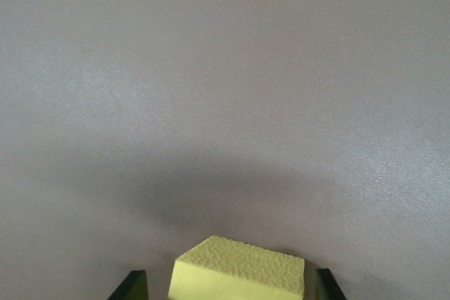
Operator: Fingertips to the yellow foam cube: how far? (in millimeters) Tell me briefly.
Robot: Something like 38 mm.
